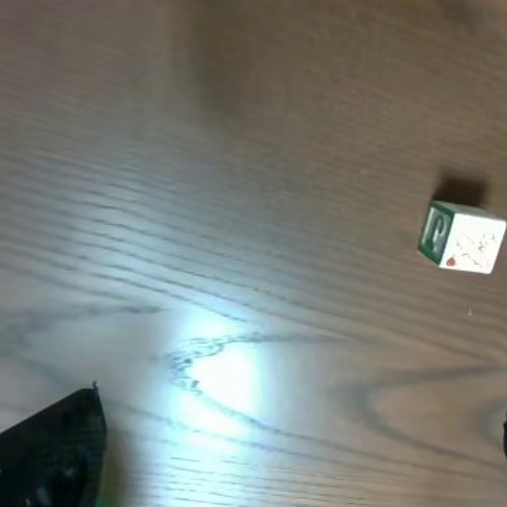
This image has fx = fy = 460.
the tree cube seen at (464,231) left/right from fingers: 81 millimeters to the right
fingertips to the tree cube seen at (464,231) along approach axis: 143 millimeters
